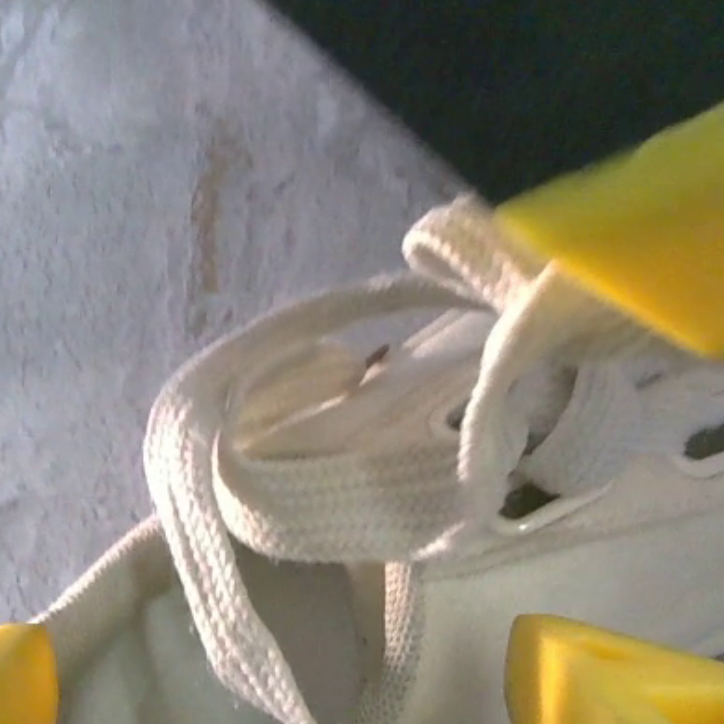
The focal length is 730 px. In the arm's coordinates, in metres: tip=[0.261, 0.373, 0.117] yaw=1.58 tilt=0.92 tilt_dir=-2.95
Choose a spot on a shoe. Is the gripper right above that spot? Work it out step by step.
Shoe: pixel (527, 481)
Going straight down, the gripper lands at: (375, 693)
Offset right in the picture ≈ 0.035 m
Offset up in the picture ≈ 0.026 m
Picture right, in the arm's axes = (cos(yaw), sin(yaw)) = (cos(1.58), sin(1.58)) = (-0.009, 1.000)
Picture up, in the arm's axes = (-sin(yaw), cos(yaw)) = (-1.000, -0.009)
Move = offset right · picture right + offset up · picture up = 0.035 · (-0.009, 1.000) + 0.026 · (-1.000, -0.009) = (-0.026, 0.035) m
Goal = tip + move = (0.261, 0.373) + (-0.026, 0.035) = (0.235, 0.408) m
Length of the move = √((-0.026)² + 0.035²) = 0.044 m
Lined up (within 0.02 m)? 0.044 ≥ 0.02, so no
